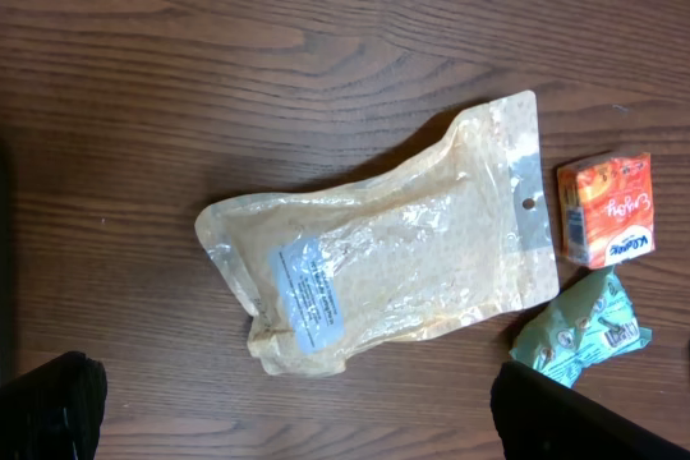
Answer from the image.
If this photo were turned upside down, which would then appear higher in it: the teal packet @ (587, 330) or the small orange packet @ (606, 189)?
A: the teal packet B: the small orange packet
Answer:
A
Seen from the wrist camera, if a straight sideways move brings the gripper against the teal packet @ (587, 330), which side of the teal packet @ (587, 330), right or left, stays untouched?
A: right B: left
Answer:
A
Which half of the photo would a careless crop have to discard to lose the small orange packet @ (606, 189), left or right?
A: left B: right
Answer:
B
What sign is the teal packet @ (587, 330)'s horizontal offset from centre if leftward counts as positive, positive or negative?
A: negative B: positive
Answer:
A
